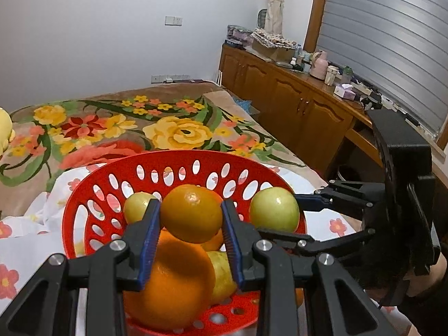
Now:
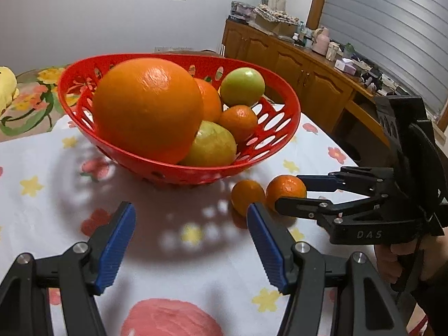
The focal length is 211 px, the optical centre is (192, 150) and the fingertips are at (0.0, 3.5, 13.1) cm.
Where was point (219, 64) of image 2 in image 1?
[227, 161]
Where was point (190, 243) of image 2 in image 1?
out of view
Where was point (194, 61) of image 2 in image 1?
[199, 156]
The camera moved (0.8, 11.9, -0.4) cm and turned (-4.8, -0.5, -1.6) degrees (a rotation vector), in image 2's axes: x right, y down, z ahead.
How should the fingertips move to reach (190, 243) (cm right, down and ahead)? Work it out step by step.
Same point in image 1: out of view, so can't triangulate
Estimated depth ~ 17.7 cm
Right of the camera ~ -0.3 cm
Down from the camera ~ 8.4 cm
From the fingertips = (right, down, depth) - fingertips = (-0.3, 8.4, 17.7) - (0.0, 3.5, 13.1) = (-0.3, 4.9, 4.6) cm
Between the fingers? no
